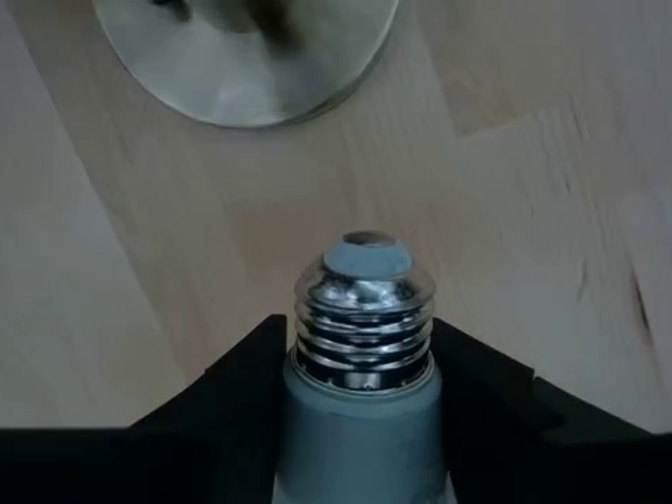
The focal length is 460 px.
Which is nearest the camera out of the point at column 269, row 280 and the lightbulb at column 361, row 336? Looks like the lightbulb at column 361, row 336.
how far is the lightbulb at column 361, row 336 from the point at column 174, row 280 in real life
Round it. I'd say 4 inches.
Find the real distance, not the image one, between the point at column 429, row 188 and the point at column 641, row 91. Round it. Roughly 3 inches in a straight line.
